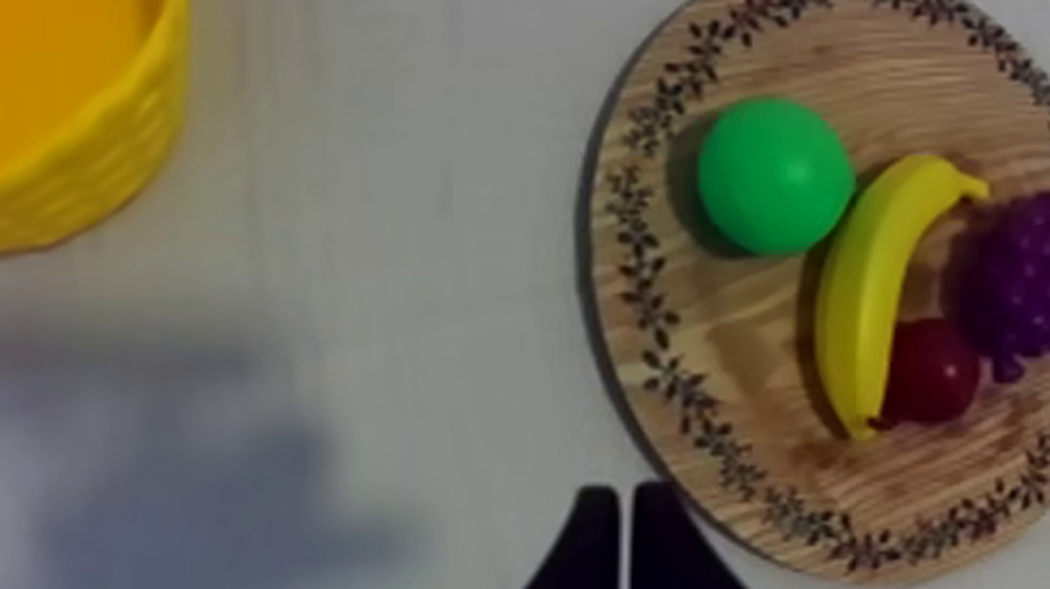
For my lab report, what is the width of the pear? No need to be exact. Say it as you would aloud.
Seven centimetres
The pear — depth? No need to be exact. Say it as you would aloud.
Thirty-four centimetres
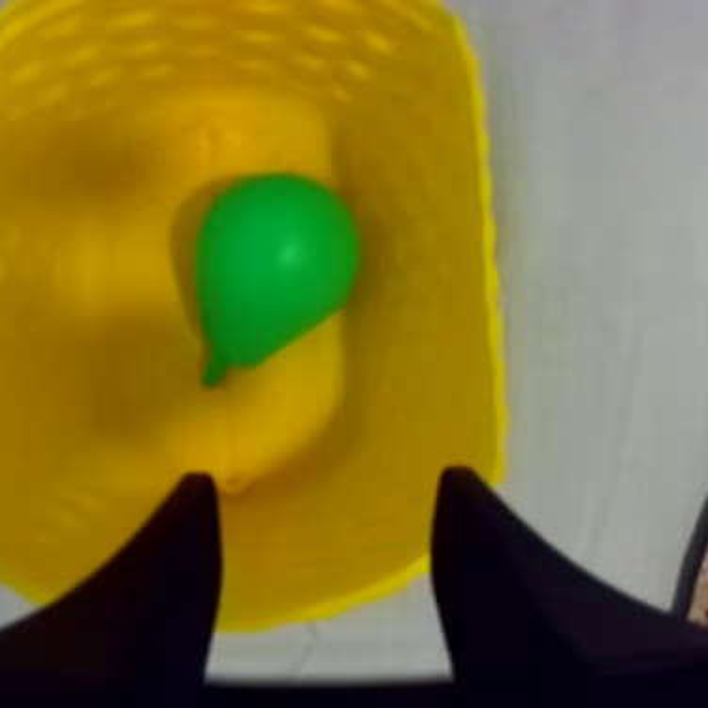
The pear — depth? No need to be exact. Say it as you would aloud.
Twenty-seven centimetres
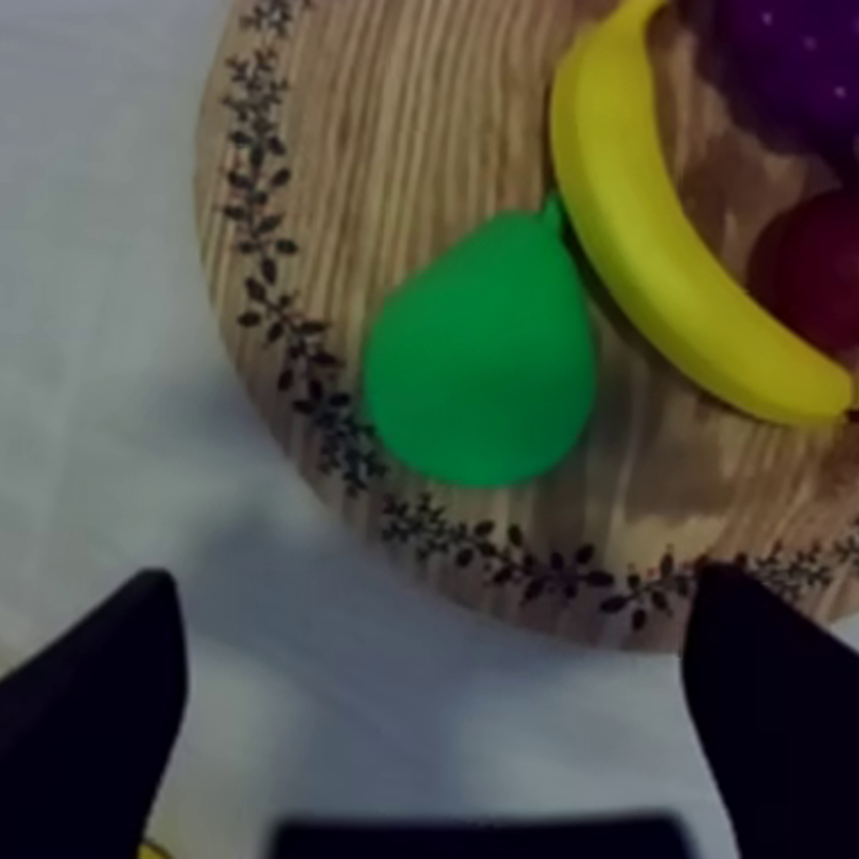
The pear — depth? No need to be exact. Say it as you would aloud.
Twenty-five centimetres
